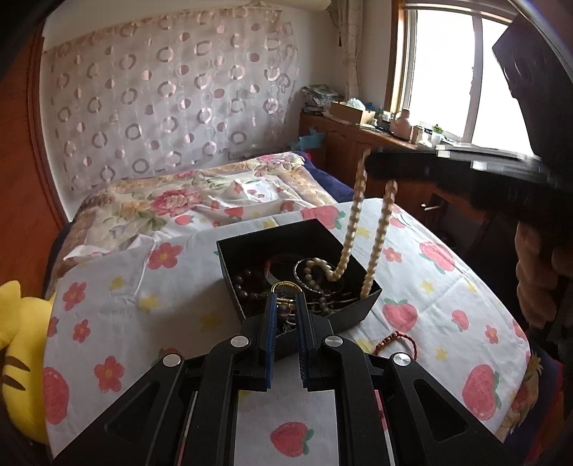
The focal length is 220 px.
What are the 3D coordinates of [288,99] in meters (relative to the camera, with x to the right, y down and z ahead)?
(0.019, -1.379, 1.778)

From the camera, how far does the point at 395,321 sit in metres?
0.23

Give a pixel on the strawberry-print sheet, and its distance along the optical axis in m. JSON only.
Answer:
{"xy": [430, 272], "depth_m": 0.289}

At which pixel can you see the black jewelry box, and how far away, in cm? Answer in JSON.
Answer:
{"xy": [299, 272], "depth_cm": 24.1}

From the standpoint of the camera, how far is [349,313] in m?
0.19

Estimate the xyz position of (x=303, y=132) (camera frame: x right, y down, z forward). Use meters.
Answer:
(0.174, -1.111, 2.000)

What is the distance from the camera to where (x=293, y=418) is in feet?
0.48

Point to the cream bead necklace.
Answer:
(358, 212)

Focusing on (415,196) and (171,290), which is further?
(415,196)

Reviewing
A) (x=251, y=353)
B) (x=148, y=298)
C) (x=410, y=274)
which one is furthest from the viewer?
(x=410, y=274)

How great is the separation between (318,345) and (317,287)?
145 millimetres

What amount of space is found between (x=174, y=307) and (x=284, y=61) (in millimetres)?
2169

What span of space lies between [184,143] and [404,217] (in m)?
1.84

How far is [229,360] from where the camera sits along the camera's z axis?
2.66 inches

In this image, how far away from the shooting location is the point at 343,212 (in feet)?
1.31

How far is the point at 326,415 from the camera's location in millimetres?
148

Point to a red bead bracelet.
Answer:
(396, 342)

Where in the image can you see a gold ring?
(287, 287)

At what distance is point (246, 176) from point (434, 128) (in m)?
1.35

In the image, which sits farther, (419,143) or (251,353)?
(419,143)

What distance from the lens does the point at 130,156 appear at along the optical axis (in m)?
1.42

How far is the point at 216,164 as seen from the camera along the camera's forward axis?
189.9 centimetres
